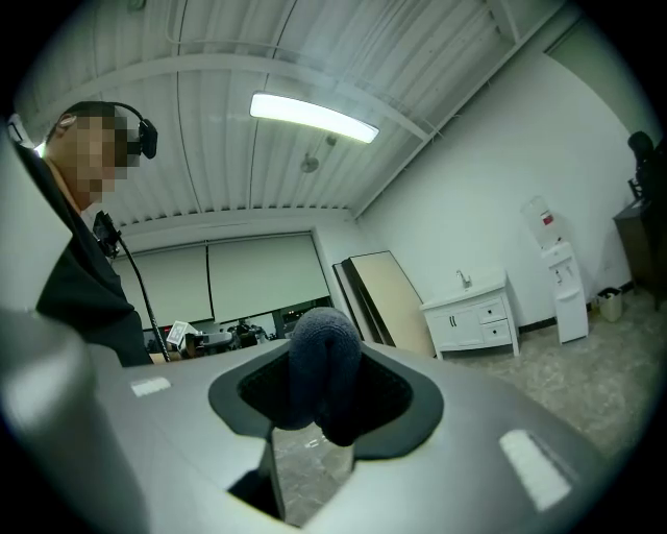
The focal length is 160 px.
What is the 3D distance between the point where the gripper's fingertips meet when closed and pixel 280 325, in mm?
2379

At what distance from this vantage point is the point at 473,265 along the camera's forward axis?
1.599 meters

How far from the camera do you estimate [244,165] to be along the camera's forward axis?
1.581 m

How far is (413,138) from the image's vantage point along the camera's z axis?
1771mm

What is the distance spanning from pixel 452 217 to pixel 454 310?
121.4cm

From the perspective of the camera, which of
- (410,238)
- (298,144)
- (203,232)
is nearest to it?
(298,144)

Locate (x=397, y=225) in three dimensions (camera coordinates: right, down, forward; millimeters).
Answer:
(1222, -653, 2583)

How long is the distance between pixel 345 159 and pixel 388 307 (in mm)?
2177

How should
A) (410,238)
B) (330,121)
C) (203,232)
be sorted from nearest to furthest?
(330,121)
(203,232)
(410,238)

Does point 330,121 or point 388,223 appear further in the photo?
point 388,223

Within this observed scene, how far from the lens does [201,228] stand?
6.283ft

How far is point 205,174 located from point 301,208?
1.647 meters

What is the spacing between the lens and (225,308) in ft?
6.342

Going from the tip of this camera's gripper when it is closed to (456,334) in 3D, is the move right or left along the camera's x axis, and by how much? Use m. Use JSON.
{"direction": "right", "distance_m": 1.532}

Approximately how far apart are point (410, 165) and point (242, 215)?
2809 millimetres

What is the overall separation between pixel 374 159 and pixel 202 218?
109.05 inches

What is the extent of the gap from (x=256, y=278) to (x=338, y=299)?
52.23 inches

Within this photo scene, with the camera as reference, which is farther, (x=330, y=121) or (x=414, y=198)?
(x=414, y=198)

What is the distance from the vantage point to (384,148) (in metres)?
1.950

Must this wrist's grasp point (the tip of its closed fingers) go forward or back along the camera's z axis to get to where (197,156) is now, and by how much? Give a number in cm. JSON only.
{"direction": "forward", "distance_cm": 110.0}

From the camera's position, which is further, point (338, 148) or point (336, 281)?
point (336, 281)

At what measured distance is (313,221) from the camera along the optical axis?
9.288ft

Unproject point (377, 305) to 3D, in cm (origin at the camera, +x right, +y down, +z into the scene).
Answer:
(67.6, 56.9, 203.5)

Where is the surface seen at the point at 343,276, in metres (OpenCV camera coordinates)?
(0.251, 0.224, 2.524)

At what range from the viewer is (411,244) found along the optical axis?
240.7 centimetres

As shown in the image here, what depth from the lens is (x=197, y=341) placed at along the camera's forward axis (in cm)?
30.2

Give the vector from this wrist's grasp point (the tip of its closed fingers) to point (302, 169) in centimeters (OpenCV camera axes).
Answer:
(-26.0, -105.4, 142.2)
